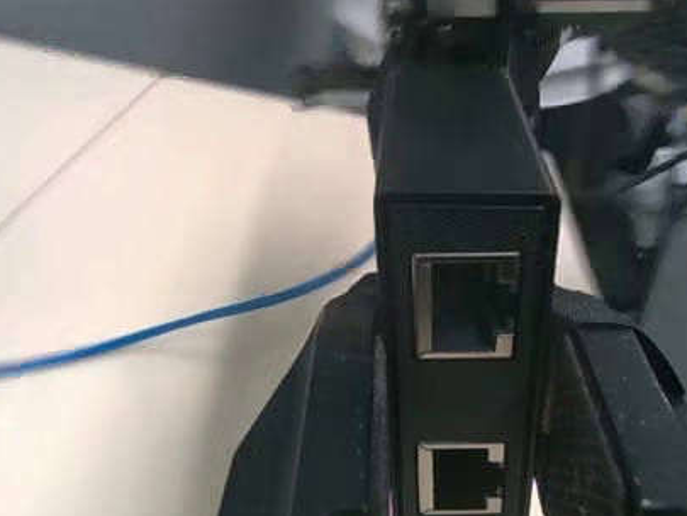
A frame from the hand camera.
please estimate depth for pixel column 141, row 479
Answer in inches. 11.2 inches
What's the distance from my viewpoint to pixel column 87, row 491 in inches? 10.8 inches
Estimate the distance from the camera to pixel column 650, row 358. Answer in inches. 2.8 inches
Which is at a greater distance from the camera, pixel column 514, row 284 or pixel column 250, row 240? pixel column 250, row 240
Distance from camera: which is greater, pixel column 129, row 107 or pixel column 440, row 411? pixel column 129, row 107
